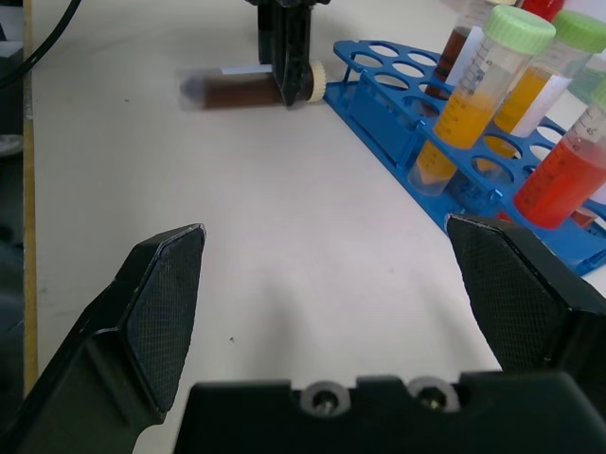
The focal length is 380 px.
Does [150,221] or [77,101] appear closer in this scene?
[150,221]

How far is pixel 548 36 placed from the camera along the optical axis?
188 mm

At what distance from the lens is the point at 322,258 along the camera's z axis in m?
0.215

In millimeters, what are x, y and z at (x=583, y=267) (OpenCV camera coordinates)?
(183, 26, 240)

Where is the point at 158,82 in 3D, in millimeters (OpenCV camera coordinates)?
(-112, -115, 297)

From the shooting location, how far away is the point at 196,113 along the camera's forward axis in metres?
0.279

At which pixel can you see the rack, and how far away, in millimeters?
[380, 84], 278 millimeters

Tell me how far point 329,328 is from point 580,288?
0.134 m

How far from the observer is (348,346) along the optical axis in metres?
0.182

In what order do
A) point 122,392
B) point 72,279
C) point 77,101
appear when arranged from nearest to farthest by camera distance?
point 122,392 < point 72,279 < point 77,101

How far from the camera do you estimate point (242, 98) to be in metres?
0.291

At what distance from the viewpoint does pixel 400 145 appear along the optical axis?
27.1 cm

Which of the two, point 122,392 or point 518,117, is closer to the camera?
point 122,392

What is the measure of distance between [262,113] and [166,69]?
9.2 cm

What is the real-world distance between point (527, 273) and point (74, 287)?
0.181 meters

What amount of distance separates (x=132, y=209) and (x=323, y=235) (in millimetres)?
110

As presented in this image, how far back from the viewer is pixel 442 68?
306 millimetres

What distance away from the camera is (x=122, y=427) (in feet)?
0.211
